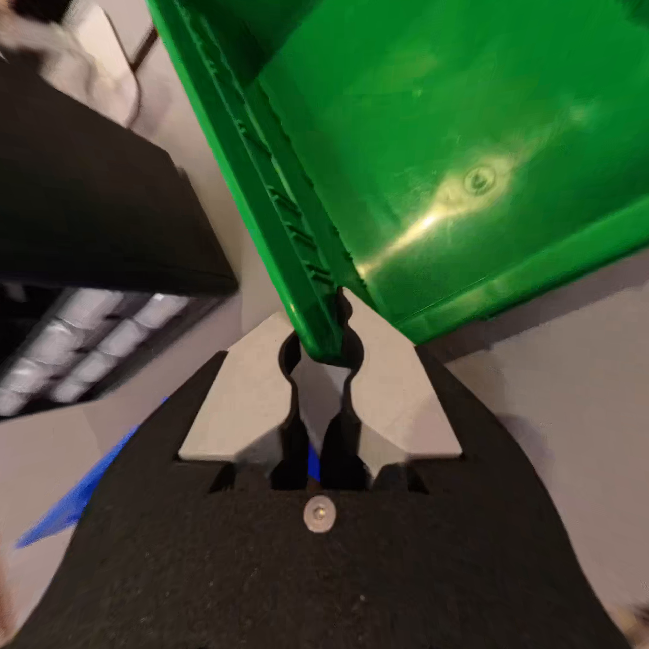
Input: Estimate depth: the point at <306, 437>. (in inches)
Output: Roughly 9.0 inches
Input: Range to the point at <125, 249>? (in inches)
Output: Roughly 6.7 inches
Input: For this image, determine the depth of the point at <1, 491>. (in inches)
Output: Roughly 20.8 inches
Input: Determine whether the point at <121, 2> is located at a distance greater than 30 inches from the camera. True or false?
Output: False
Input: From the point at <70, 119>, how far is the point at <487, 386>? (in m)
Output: Roughly 0.328 metres
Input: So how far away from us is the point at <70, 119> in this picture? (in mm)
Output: Roughly 185 millimetres
